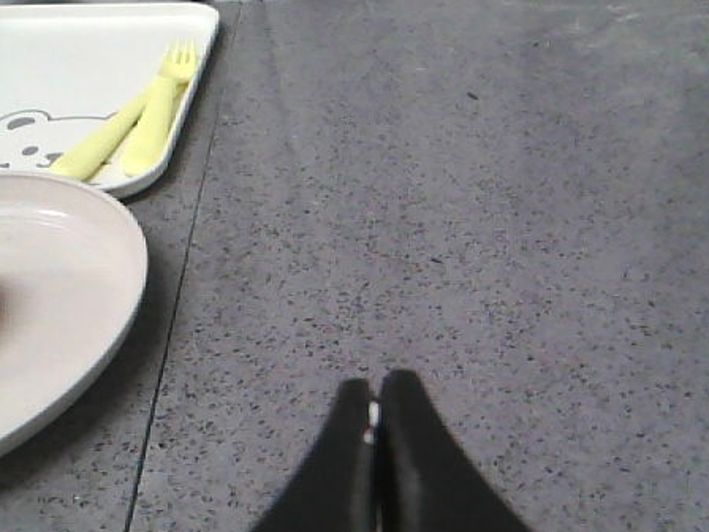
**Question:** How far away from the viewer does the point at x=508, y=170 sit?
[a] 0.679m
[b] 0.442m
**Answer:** [b] 0.442m

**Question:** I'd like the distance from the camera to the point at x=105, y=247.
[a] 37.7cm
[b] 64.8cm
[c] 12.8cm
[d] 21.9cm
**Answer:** [a] 37.7cm

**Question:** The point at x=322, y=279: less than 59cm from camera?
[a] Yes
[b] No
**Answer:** [a] Yes

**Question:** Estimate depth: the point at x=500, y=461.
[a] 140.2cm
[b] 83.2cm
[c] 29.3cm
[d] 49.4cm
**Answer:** [c] 29.3cm

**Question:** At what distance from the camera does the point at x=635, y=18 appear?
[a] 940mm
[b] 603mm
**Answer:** [b] 603mm

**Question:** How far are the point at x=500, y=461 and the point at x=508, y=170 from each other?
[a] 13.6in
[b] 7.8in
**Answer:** [b] 7.8in

